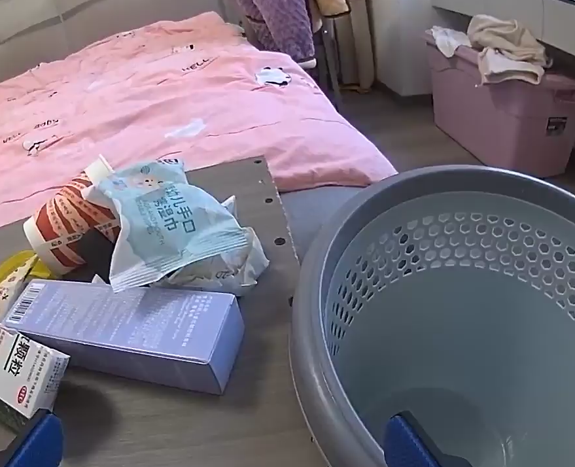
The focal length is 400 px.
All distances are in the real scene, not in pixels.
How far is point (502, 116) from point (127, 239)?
4.918 feet

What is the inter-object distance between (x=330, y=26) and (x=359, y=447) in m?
1.788

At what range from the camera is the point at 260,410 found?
182mm

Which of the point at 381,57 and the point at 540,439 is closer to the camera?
the point at 540,439

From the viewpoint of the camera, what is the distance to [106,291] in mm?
215

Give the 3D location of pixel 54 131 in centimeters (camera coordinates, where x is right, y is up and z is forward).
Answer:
(-57.9, 28.8, 88.7)

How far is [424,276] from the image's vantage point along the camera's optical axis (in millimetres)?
324

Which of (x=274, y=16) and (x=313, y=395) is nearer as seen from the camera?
(x=313, y=395)

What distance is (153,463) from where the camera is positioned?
6.33 inches

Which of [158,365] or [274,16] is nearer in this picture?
[158,365]

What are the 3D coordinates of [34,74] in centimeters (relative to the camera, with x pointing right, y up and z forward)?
(-128.0, 92.1, 172.1)

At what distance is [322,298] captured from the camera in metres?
0.198

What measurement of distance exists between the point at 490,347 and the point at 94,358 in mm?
341

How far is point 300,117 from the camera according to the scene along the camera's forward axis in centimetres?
69.0

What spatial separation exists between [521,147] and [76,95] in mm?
1603

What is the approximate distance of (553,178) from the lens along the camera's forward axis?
4.703 ft

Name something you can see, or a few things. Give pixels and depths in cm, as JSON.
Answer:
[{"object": "pink storage bin", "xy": [512, 119], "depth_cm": 126.1}]

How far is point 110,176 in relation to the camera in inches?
9.55
